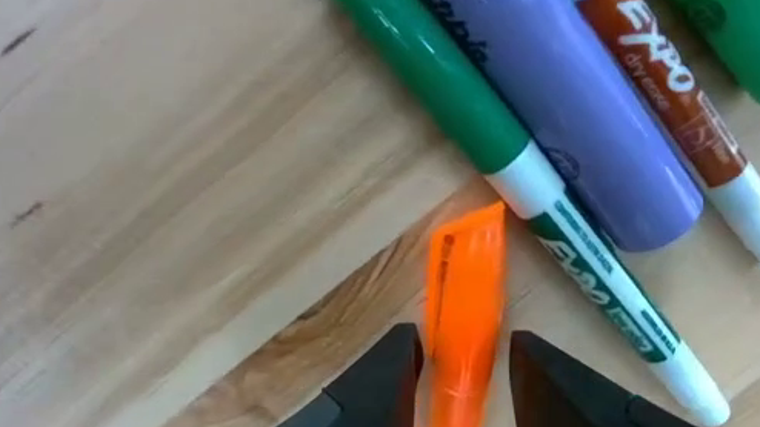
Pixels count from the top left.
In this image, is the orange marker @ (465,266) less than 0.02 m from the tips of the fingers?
Nope
